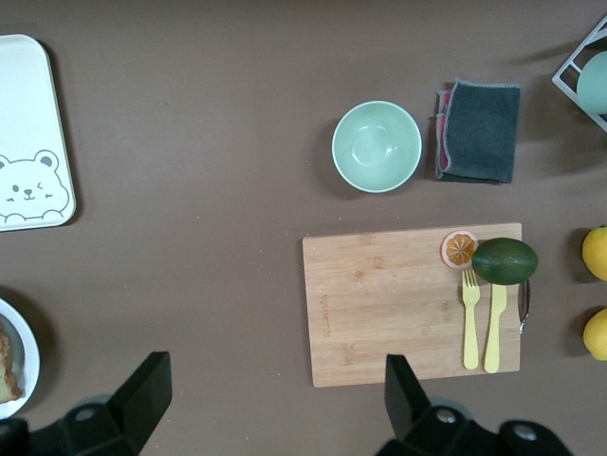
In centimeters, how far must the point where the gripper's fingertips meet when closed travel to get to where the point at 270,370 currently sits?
45.4

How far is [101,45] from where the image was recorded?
0.518 m

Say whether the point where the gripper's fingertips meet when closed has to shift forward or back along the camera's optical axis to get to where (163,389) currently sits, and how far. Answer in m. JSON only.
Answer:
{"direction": "back", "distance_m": 0.019}

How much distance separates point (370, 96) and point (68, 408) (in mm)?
683

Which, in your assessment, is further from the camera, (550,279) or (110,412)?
(550,279)

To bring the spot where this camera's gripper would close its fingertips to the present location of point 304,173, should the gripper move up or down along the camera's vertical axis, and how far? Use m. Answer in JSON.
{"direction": "up", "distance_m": 0.143}

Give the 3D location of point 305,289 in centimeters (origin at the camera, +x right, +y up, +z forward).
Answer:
(0.0, -9.0, 55.3)

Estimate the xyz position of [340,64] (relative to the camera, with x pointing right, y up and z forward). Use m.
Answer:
(0.051, 0.237, 0.524)

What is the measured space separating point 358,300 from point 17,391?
1.738ft

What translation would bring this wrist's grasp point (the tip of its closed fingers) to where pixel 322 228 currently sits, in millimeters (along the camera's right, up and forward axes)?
(37, 61, 391)

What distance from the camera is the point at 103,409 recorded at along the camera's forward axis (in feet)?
0.366

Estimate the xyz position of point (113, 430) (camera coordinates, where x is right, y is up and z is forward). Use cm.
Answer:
(-5.4, -5.7, 10.2)

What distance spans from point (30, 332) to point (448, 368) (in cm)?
63.8

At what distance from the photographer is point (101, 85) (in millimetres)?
525

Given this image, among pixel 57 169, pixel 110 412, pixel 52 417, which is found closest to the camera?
pixel 110 412

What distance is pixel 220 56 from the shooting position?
52.2 cm

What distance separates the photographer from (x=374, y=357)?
1.869ft

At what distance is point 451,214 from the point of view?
55.3cm

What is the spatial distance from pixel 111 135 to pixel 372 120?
0.378 m

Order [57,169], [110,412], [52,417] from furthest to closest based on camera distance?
[52,417]
[57,169]
[110,412]

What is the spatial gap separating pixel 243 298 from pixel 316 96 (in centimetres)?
32.2

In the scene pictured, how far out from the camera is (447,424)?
0.330 feet

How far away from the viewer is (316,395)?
591mm

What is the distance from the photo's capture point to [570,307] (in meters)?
0.574

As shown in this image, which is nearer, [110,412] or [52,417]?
[110,412]

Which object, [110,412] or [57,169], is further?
[57,169]

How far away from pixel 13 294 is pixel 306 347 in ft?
1.521
